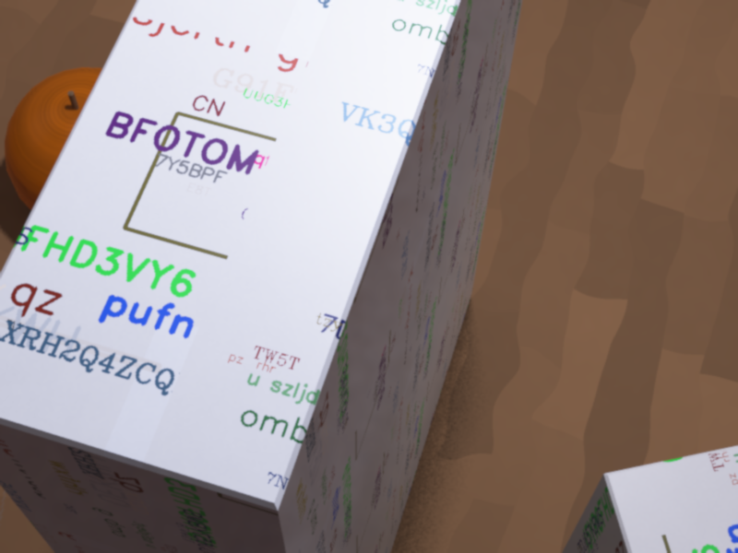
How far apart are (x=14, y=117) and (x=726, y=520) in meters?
0.342

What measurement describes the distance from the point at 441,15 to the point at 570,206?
351 millimetres

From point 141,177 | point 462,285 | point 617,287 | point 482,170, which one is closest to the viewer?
point 141,177

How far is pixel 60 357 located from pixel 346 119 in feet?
0.211

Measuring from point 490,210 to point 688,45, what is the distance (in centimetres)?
13.5

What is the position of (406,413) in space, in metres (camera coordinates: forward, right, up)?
(0.391, 0.011, -0.041)

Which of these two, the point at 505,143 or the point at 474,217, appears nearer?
the point at 474,217

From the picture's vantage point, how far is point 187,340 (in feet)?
0.687

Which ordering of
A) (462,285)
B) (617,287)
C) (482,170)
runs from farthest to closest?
(617,287) → (462,285) → (482,170)

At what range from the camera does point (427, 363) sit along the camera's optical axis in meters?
0.420

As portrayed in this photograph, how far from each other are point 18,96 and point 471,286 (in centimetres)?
23.3

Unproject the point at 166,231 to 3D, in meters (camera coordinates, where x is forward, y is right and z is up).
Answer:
(0.218, -0.034, 0.008)

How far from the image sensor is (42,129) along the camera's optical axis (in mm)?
524

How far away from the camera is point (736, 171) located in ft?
1.937

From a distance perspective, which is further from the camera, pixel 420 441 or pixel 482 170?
pixel 420 441

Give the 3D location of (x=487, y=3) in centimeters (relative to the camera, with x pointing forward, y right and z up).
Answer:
(29.0, 2.6, 6.1)

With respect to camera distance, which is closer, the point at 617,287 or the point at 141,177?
the point at 141,177

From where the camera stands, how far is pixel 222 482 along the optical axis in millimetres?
199

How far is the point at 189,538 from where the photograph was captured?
0.232 meters

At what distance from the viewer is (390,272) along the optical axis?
0.831 ft

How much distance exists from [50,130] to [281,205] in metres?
0.326

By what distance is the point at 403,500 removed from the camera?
49.7 centimetres

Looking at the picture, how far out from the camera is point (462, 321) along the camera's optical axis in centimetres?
55.2
